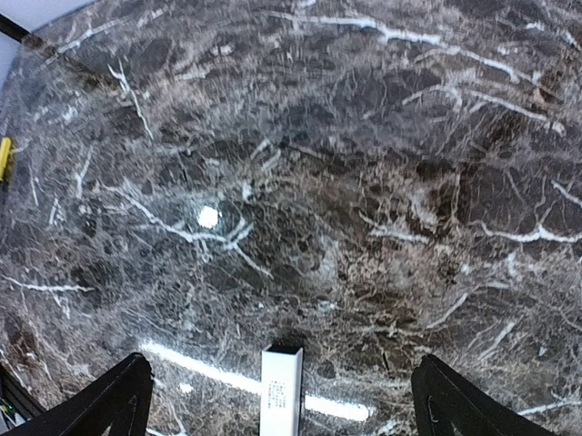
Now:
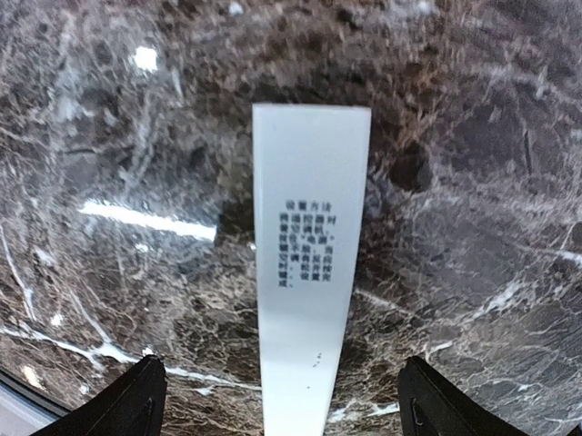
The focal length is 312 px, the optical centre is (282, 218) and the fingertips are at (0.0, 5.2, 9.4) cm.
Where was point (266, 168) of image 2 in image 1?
[265, 372]
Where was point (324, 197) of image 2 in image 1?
[282, 380]
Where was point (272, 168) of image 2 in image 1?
[266, 371]
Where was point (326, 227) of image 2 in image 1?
[283, 389]
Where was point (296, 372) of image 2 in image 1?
out of view
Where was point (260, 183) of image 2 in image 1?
[263, 374]
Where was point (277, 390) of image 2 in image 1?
out of view
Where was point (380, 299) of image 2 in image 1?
[318, 422]
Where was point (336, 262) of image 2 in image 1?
[287, 401]
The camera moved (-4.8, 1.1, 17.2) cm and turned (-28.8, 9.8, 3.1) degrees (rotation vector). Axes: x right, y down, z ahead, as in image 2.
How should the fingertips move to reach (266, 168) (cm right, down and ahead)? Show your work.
Match in image 1: (265, 372)
Lens distortion: large, but it has little effect on this depth
With the camera's turn undone = (265, 372) rotated by (28.8, -9.8, -3.1) degrees = (218, 207)
Shift in x = 218 - 266 = -48 px
Pixels from centre = 218 - 282 = -64 px
Depth = (focal length * move right - pixels from centre * move ahead) / shift = (312 * (-4.8) - (-64) * 17.2) / (-48) = (-1497.6 - (-1100.8)) / (-48) = -396.8 / (-48) = 8.3 cm
Right of the camera = (x - centre x) * depth / focal length = (266 - 282) * 8.3 / 312 = -0.4 cm
Down from the camera = (y - centre y) * depth / focal length = (168 - 218) * 8.3 / 312 = -1.3 cm
From the fingertips = (right, down, depth) - fingertips = (-0.4, -1.3, 8.3) - (0.0, 5.2, 9.4) = (-0.4, -6.5, -1.1) cm
Between the fingers? no
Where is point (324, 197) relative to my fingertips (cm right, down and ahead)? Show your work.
Match in image 1: (282, 380)
Lens distortion: large, but it has little effect on this depth
With the camera's turn undone = (282, 380) rotated by (28.8, -9.8, -3.1) degrees = (234, 212)
Shift in x = 234 - 324 = -90 px
Pixels from centre = 234 - 282 = -48 px
Depth = (focal length * move right - pixels from centre * move ahead) / shift = (312 * (-4.8) - (-48) * 17.2) / (-90) = (-1497.6 - (-825.6)) / (-90) = -672 / (-90) = 7.5 cm
Right of the camera = (x - centre x) * depth / focal length = (324 - 282) * 7.5 / 312 = 1.0 cm
Down from the camera = (y - centre y) * depth / focal length = (197 - 218) * 7.5 / 312 = -0.5 cm
From the fingertips = (right, down, depth) - fingertips = (1.0, -0.5, 7.5) - (0.0, 5.2, 9.4) = (1.0, -5.7, -1.9) cm
Between the fingers? no
